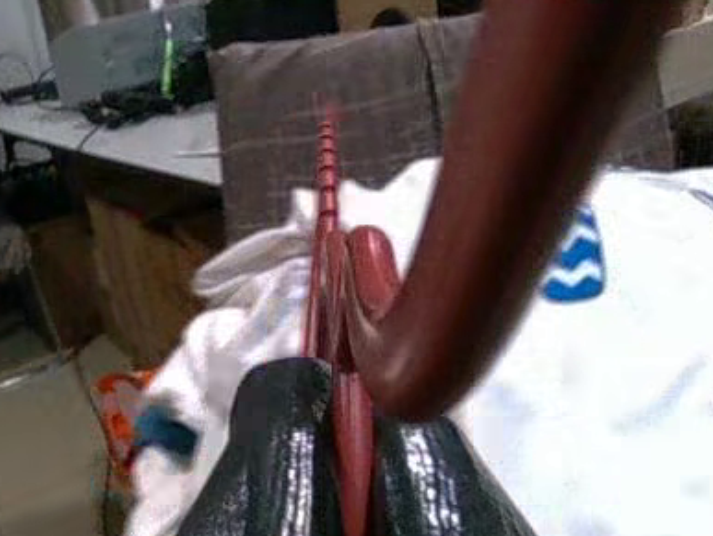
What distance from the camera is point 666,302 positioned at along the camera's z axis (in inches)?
12.30

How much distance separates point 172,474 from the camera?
33.1 cm

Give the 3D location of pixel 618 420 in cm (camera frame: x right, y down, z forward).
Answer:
(8.6, 5.1, 25.7)

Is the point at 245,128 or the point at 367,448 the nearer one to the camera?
the point at 367,448

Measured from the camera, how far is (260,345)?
1.012 feet

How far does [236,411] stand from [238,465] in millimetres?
11

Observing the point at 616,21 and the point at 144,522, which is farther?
the point at 144,522

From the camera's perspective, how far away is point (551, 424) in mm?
237

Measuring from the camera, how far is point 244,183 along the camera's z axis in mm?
619

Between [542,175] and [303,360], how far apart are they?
0.044 metres

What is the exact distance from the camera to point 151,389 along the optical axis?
1.128ft

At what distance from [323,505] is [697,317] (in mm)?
276

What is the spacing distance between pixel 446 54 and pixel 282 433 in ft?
1.994

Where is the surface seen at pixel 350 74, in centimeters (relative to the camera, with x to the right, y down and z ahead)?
(-0.6, -15.8, 63.6)

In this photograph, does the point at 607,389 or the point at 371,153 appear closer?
the point at 607,389

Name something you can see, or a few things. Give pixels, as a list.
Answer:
- red hanger (336,280)

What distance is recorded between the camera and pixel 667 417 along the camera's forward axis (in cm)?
26.5

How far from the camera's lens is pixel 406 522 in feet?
0.211
